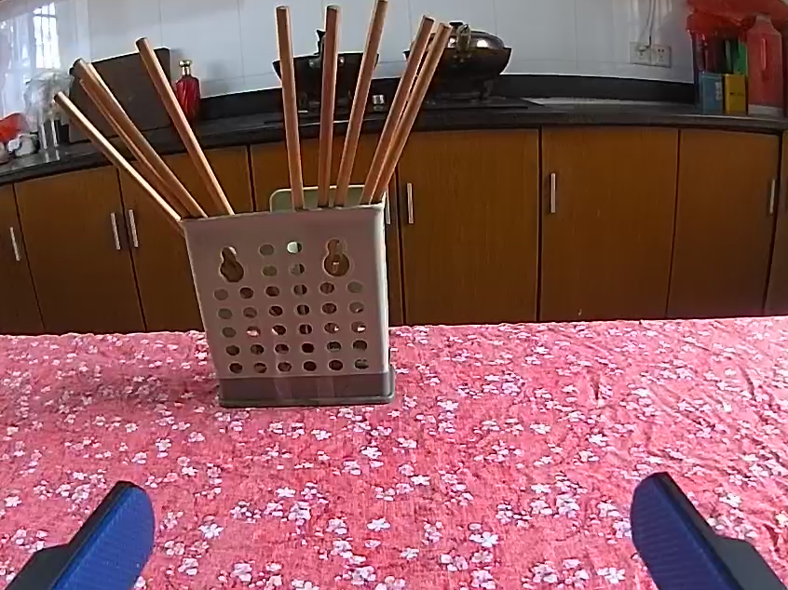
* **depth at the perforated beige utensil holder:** 14.4 inches
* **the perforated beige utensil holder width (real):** 5.0 inches
